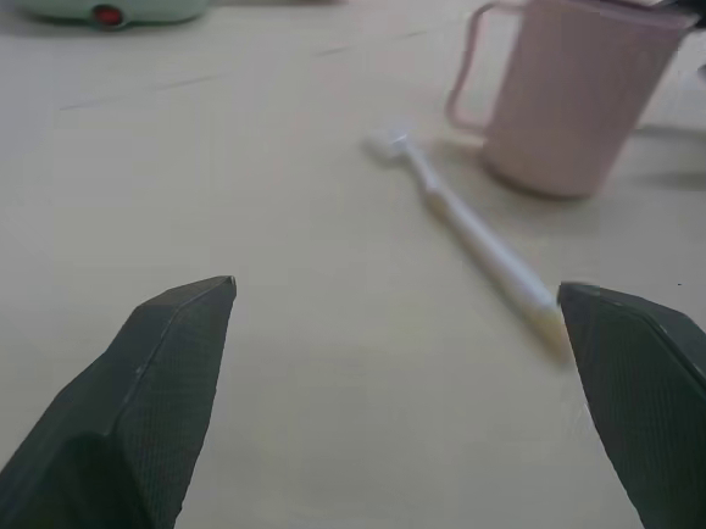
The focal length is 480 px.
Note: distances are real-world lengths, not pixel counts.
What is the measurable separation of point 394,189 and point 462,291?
75 mm

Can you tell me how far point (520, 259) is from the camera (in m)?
0.215

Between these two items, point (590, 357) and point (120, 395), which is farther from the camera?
point (590, 357)

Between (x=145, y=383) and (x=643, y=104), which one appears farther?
(x=643, y=104)

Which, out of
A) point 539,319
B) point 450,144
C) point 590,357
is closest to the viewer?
point 590,357

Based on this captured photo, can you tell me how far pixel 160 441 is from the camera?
0.217 feet

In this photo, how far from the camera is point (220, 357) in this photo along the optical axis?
92mm

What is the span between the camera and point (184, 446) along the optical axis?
0.073 metres

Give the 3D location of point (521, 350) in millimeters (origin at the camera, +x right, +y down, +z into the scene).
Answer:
(63, 32, 179)

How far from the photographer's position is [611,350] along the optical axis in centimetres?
8.1

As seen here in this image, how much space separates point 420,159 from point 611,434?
210 mm

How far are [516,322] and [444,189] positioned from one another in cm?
9.0

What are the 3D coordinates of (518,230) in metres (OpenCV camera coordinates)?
(0.080, -0.016, 0.231)

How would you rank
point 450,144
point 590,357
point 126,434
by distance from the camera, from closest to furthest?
point 126,434
point 590,357
point 450,144

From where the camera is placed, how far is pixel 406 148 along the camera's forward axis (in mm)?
278

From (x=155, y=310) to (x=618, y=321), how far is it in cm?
7.5

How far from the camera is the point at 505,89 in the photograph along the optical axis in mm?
254

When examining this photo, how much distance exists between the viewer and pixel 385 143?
0.923 feet

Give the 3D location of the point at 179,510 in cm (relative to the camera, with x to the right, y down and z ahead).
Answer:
(-2.6, 3.7, 7.2)

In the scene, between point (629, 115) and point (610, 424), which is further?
point (629, 115)

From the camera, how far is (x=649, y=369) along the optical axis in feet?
0.231

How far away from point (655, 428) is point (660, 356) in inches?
0.42

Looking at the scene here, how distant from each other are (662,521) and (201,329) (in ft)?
0.250
